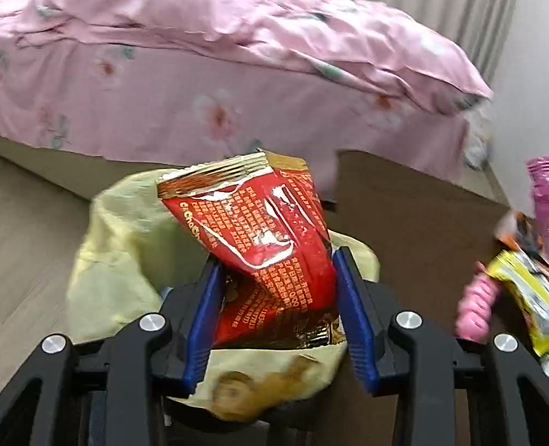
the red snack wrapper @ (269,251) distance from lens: 11.2 centimeters
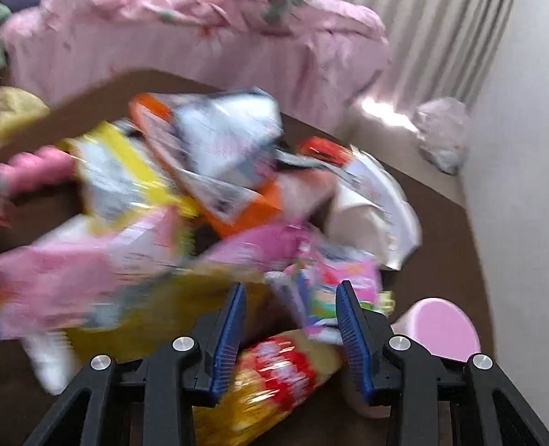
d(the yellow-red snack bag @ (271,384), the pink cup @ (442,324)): 8.2 centimeters
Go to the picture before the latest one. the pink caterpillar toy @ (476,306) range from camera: 26.6 centimeters
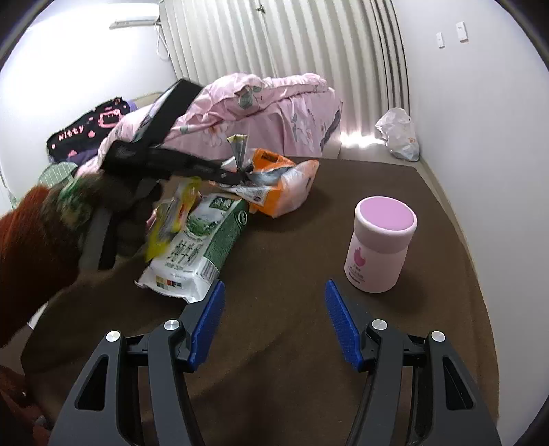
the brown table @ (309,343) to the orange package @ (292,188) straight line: 15.6 centimeters
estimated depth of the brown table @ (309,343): 13.4 centimeters
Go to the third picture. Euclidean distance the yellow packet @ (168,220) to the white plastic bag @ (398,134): 171.9 centimeters
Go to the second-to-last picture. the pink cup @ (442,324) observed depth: 11.1 centimeters
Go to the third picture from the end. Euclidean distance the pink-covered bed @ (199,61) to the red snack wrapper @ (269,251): 57.7 centimeters
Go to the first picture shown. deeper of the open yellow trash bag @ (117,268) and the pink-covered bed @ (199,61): the pink-covered bed
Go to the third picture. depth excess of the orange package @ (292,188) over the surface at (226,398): 12.3 centimeters
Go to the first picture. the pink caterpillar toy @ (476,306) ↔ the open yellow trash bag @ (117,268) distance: 32.6 centimeters
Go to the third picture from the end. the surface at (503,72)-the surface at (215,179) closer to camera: the surface at (215,179)
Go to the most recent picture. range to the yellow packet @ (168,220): 20.3 centimeters
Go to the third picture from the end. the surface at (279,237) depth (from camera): 11.6 centimeters
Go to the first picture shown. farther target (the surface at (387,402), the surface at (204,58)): the surface at (204,58)
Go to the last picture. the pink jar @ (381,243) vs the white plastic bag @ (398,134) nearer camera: the pink jar
